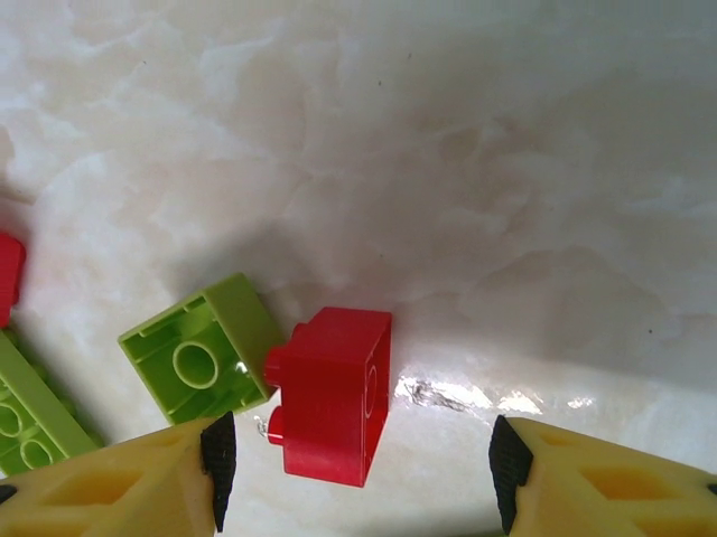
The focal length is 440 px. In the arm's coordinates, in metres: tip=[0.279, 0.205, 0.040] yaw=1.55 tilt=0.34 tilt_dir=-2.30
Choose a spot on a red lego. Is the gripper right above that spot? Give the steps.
Red lego: pixel (329, 371)
Spot straight below the gripper: (363, 436)
Offset right in the picture ≈ -0.007 m
Offset up in the picture ≈ 0.014 m
Picture right, in the arm's axes = (cos(yaw), sin(yaw)) = (cos(1.55), sin(1.55)) = (0.021, 1.000)
Picture up, in the arm's axes = (-sin(yaw), cos(yaw)) = (-1.000, 0.021)
Move = offset right × picture right + offset up × picture up = -0.007 × (0.021, 1.000) + 0.014 × (-1.000, 0.021) = (-0.014, -0.007) m
Goal = tip + move = (0.279, 0.205) + (-0.014, -0.007) = (0.265, 0.198) m
Distance to move = √((-0.014)² + (-0.007)²) = 0.016 m
Lined up (within 0.02 m)? 0.016 < 0.02, so yes
